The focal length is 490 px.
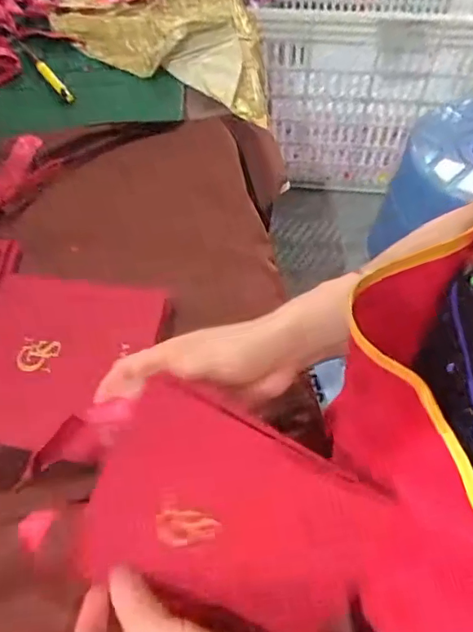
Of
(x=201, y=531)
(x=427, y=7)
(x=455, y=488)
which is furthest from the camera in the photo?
(x=427, y=7)

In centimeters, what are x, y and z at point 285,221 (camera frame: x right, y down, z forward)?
(11.1, -21.2, 110.5)

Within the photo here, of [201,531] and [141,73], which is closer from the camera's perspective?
[201,531]

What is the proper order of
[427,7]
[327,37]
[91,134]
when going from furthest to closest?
[427,7] > [327,37] > [91,134]

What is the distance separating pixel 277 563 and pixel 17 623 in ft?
0.590

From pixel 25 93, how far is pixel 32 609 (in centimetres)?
51.8

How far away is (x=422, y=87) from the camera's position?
3.082ft

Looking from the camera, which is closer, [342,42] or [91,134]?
[91,134]

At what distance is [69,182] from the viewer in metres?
0.529

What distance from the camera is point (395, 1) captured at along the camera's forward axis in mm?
1256

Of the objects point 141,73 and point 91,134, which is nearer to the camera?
point 91,134

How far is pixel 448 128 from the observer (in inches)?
35.36

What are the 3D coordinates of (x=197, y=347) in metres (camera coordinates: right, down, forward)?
(-0.025, 0.020, 0.312)

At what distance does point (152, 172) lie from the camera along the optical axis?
0.570 meters

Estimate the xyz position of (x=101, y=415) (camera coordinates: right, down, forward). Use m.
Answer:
(-0.071, 0.052, 0.258)

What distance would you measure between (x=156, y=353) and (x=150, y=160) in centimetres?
31.3

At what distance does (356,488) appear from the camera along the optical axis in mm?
229

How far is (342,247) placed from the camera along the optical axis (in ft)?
3.675

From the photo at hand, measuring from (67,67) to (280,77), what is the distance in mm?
503

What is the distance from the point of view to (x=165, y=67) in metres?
0.560

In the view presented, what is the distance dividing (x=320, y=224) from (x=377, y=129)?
0.759 feet

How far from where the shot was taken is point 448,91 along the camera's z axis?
3.114ft

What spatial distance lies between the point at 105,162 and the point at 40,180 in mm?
70
